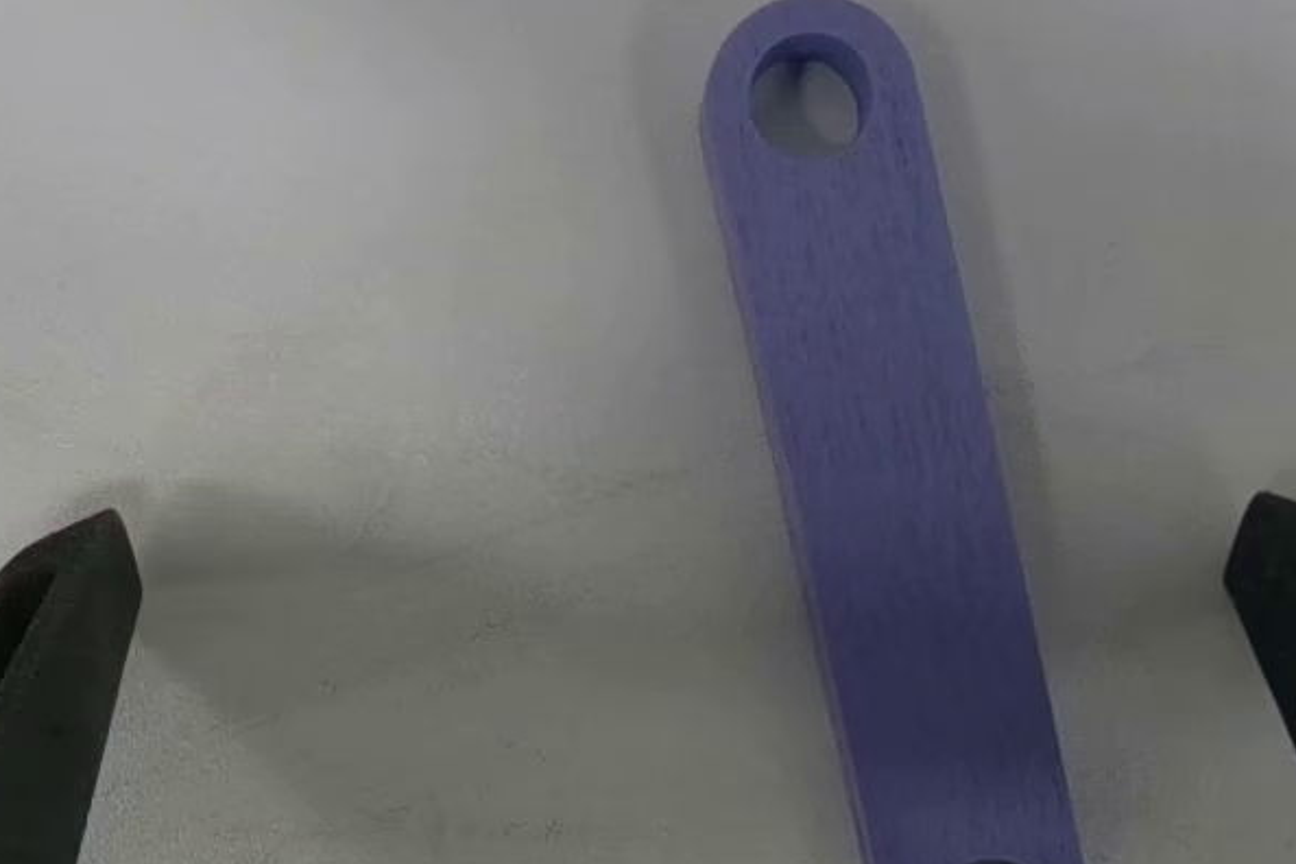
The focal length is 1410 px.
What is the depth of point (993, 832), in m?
0.121
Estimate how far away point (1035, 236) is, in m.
0.125
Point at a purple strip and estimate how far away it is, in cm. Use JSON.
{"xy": [834, 219], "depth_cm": 11.9}
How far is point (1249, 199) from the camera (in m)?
0.124
